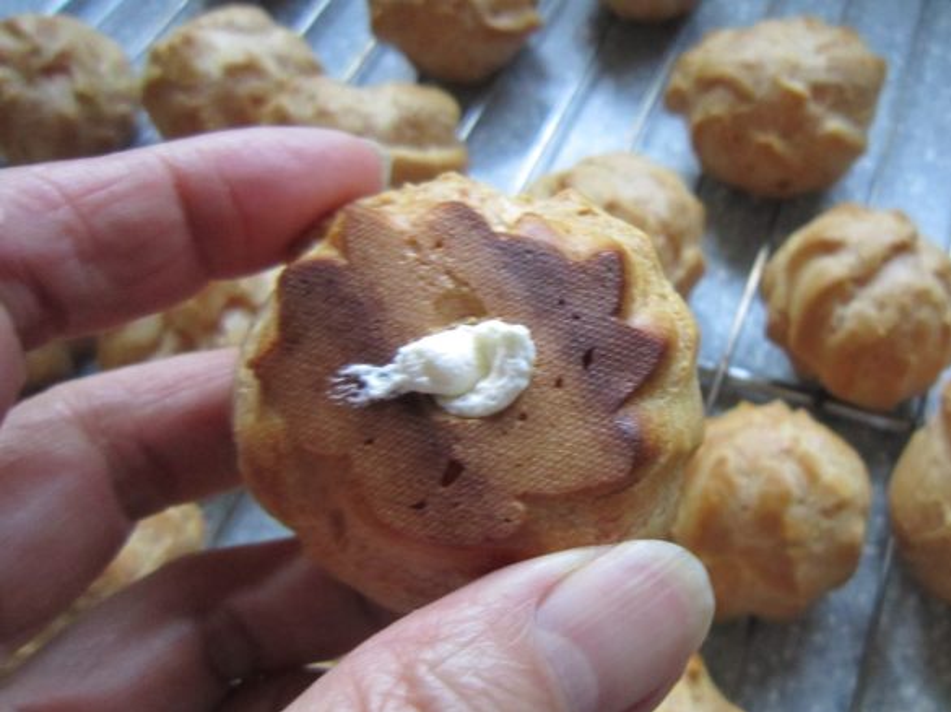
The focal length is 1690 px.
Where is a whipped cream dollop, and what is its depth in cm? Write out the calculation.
Location: (451, 369)
Opposite edges: (332, 389), (535, 358)
Size in pixels = sqrt((535 - 332)^2 + (389 - 358)^2) = 205 px
Actual size ≈ 2.1 cm
Distance = focal length * actual size / size in pixels = 1690 * 2.1 / 205 = 17.3 cm
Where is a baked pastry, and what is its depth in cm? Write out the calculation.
Location: (499, 379)
Opposite edges: (239, 441), (694, 334)
Size in pixels = sqrt((694 - 239)^2 + (441 - 334)^2) = 467 px
Actual size ≈ 4.8 cm
Distance = focal length * actual size / size in pixels = 1690 * 4.8 / 467 = 17.4 cm
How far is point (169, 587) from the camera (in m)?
0.224
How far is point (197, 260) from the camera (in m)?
0.230
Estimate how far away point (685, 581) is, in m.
0.172
